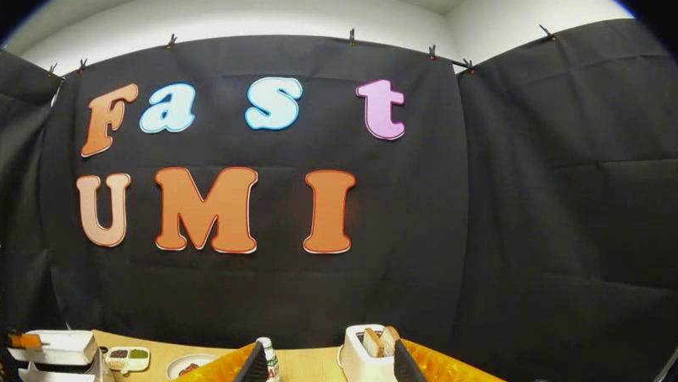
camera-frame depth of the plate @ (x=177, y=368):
18.7 inches
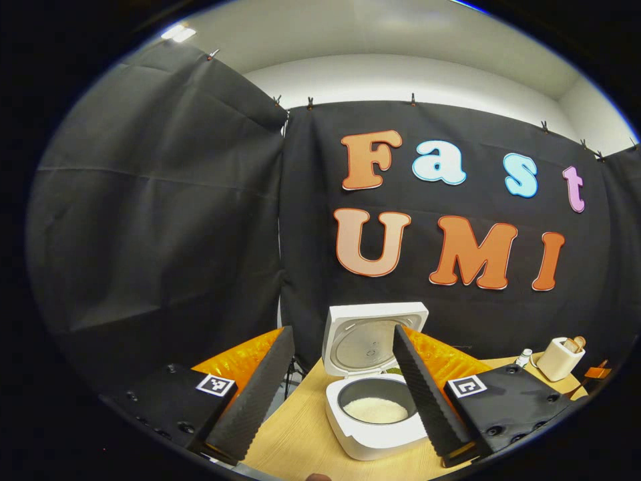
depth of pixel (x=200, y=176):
23.3 inches
